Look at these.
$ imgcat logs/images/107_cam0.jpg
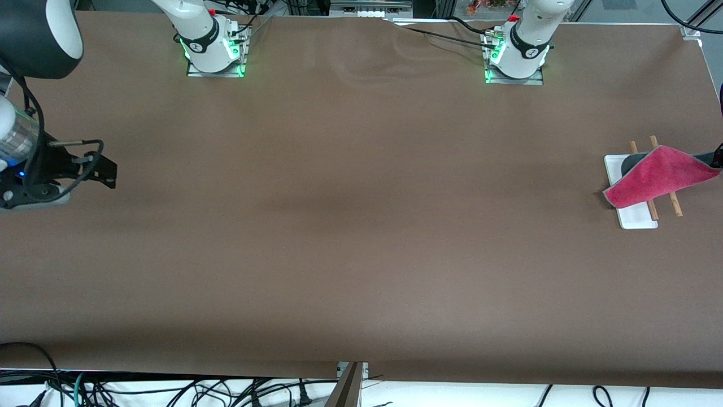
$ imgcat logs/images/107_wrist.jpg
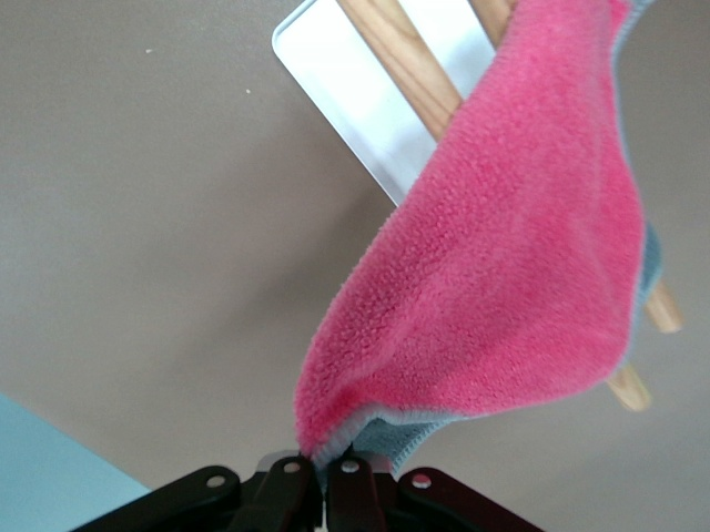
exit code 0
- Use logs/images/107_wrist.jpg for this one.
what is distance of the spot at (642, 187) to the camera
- approximately 0.294 metres
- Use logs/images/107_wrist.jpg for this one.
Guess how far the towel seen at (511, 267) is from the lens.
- approximately 0.168 metres
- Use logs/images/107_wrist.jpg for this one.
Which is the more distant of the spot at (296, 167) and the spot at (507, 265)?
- the spot at (296, 167)
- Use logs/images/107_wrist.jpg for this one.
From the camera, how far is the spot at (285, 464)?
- approximately 0.118 metres
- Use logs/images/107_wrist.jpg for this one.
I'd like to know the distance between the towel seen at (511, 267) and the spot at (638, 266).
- approximately 0.075 metres
